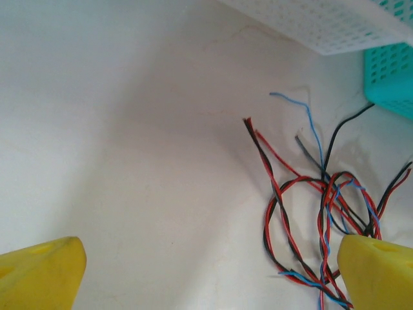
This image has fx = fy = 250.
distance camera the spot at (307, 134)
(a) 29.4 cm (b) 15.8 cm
a
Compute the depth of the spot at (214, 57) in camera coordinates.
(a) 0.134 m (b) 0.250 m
b
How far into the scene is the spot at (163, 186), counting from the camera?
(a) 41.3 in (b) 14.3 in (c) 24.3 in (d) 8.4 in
d
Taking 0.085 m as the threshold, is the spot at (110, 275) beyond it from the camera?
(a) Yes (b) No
a
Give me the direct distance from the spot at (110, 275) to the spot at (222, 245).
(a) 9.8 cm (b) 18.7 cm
a
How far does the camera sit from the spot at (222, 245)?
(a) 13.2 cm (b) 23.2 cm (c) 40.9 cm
b
